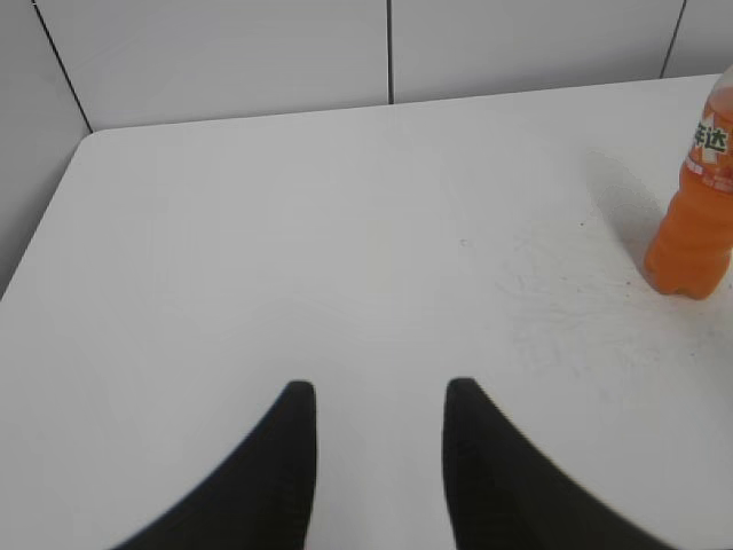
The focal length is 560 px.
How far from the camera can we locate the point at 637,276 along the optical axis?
1.663 feet

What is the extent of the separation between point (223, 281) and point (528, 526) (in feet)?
1.575

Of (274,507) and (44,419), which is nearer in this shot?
(274,507)

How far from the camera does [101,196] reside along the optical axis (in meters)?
0.630

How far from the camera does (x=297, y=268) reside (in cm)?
53.3

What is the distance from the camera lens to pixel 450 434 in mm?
110

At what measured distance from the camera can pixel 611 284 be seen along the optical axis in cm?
50.1

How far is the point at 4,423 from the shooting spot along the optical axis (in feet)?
1.399

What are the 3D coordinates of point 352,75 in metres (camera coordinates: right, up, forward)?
(-0.018, 0.232, 0.723)

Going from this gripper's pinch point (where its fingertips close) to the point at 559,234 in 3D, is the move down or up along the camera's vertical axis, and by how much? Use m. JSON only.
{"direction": "up", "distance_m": 0.057}

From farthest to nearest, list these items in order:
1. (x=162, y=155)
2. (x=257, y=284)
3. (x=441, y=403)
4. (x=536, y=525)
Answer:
(x=162, y=155), (x=257, y=284), (x=441, y=403), (x=536, y=525)

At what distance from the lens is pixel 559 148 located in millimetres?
656

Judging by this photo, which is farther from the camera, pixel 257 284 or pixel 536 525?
pixel 257 284

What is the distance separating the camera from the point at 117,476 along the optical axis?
39.1 centimetres

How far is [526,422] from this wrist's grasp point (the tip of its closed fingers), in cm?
32.1

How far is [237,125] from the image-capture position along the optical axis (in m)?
0.730

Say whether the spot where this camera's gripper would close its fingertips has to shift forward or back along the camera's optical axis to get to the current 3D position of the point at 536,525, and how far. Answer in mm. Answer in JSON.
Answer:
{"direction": "back", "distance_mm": 50}

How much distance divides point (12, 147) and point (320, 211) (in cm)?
32.8

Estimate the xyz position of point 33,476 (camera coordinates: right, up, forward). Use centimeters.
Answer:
(-23.1, -15.2, 39.4)

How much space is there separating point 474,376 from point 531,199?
9.21 inches

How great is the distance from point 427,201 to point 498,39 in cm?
26.4

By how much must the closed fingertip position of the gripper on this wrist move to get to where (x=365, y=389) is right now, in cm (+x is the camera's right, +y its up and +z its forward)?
(-0.3, -6.7, 31.3)

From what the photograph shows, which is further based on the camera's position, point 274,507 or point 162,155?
point 162,155

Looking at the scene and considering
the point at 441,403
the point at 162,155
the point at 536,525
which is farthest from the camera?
the point at 162,155

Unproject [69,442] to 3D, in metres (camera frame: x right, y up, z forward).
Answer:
(-0.215, -0.135, 0.412)

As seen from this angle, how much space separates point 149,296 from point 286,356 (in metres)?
0.152

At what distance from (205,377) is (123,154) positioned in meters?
0.371
